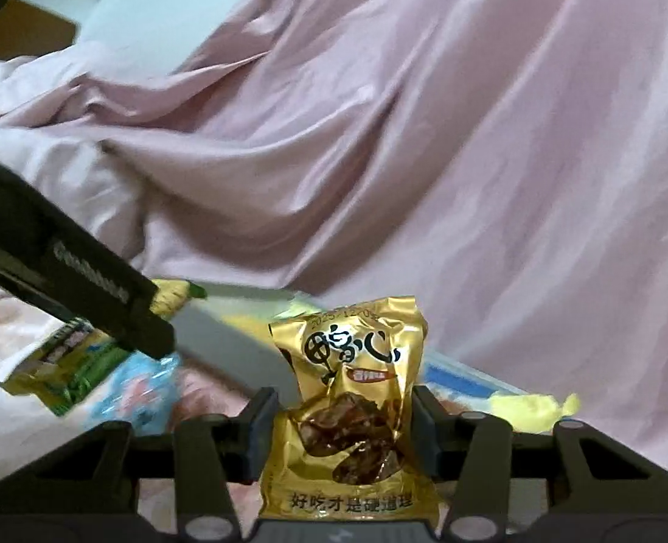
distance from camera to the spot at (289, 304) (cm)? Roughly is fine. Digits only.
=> 56
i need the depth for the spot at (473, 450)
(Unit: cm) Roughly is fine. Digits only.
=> 8
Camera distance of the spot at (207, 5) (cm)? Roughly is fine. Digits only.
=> 95
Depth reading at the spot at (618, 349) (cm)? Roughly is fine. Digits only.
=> 49
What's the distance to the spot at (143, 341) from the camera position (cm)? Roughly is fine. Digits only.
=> 17
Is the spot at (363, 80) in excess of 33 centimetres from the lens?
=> Yes
